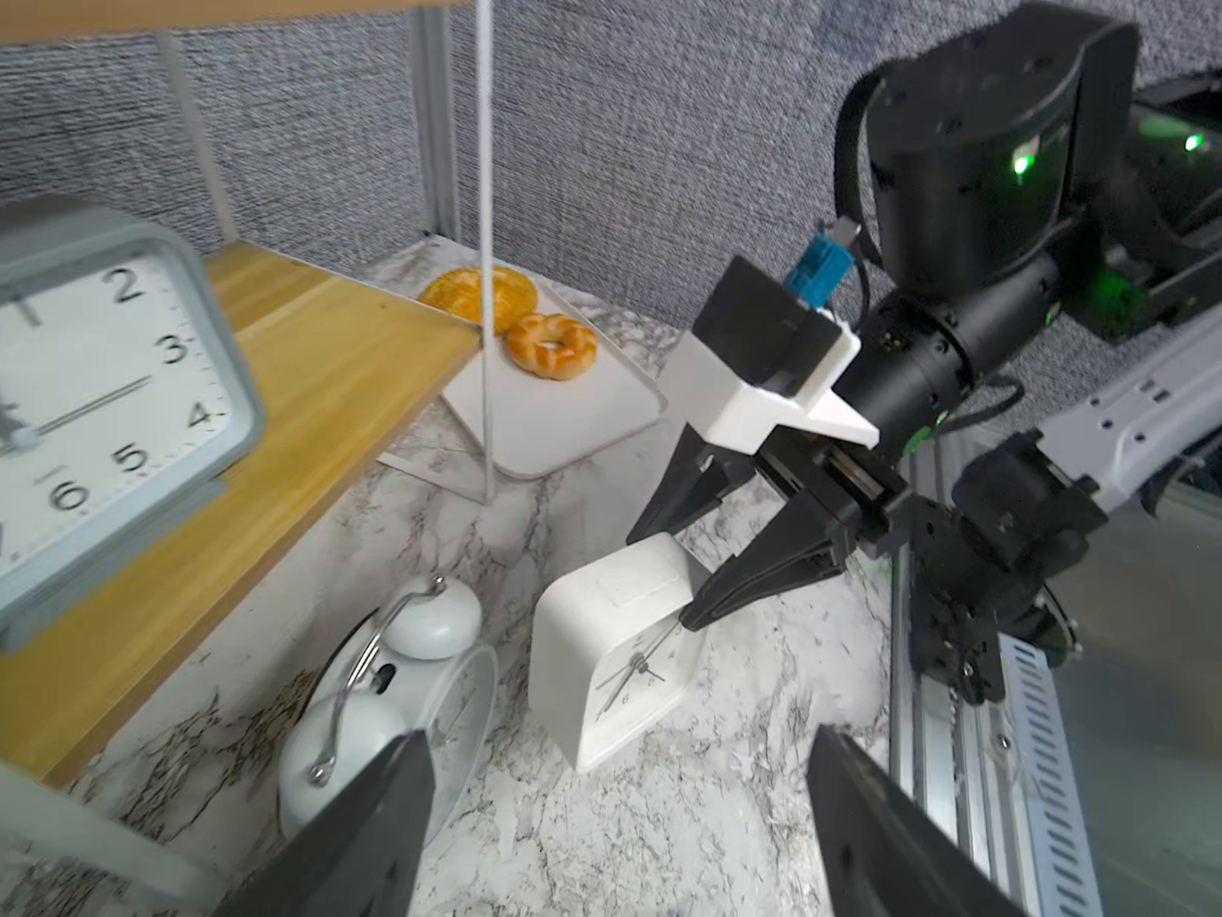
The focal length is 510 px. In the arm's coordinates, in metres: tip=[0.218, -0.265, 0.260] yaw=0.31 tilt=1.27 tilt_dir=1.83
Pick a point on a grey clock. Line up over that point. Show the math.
Grey clock: at (63, 409)
Where the gripper would land: below the image
Error right in the image ≈ -0.182 m
Error up in the image ≈ 0.104 m
Image right, in the arm's axes = (cos(yaw), sin(yaw)) = (cos(0.31), sin(0.31)) = (0.952, 0.305)
Image up, in the arm's axes = (-sin(yaw), cos(yaw)) = (-0.305, 0.952)
Move = error right × image right + error up × image up = -0.182 × (0.952, 0.305) + 0.104 × (-0.305, 0.952) = (-0.205, 0.043) m
Target = tip + move = (0.218, -0.265) + (-0.205, 0.043) = (0.013, -0.222) m
Length of the move = √((-0.205)² + 0.043²) = 0.209 m
Lined up before moving (within 0.02 m)? 0.209 ≥ 0.02, so no
